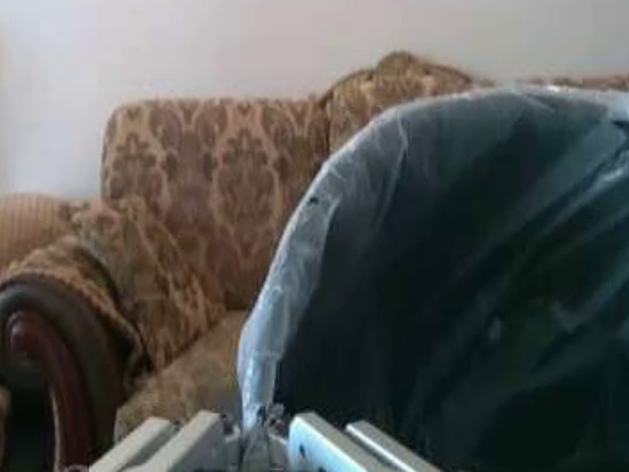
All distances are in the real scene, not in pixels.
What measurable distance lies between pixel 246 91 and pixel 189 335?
884mm

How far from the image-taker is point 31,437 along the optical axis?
4.536 ft

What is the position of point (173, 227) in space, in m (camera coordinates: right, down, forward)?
(-0.466, -0.023, 1.859)

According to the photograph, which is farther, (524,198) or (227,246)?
(227,246)

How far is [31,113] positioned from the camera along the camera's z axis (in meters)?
2.125

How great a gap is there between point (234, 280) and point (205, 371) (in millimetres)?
483

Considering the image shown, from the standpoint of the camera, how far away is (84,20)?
210.2 centimetres

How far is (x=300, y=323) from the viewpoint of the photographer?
0.212m

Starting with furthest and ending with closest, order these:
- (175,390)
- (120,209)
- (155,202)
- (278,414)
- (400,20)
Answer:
(400,20) > (155,202) > (120,209) > (175,390) > (278,414)

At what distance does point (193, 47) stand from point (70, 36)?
1.588ft

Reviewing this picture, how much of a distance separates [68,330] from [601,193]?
127.4 centimetres

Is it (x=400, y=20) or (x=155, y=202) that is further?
(x=400, y=20)

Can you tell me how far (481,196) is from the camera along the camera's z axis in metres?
0.259

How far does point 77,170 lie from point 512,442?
215.1cm

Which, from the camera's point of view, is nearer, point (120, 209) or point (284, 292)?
point (284, 292)

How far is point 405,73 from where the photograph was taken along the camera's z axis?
2.026 m

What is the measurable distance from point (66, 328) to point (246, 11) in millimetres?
1202

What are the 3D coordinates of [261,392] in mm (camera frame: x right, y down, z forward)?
(-18, 38, 190)

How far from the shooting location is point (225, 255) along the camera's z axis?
73.25 inches

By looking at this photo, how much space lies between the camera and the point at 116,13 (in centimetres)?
210.7

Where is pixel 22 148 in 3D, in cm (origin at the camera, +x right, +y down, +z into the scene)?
(-115.7, -26.0, 213.7)

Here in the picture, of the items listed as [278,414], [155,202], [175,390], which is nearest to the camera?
[278,414]

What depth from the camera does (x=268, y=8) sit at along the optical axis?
2.146 metres
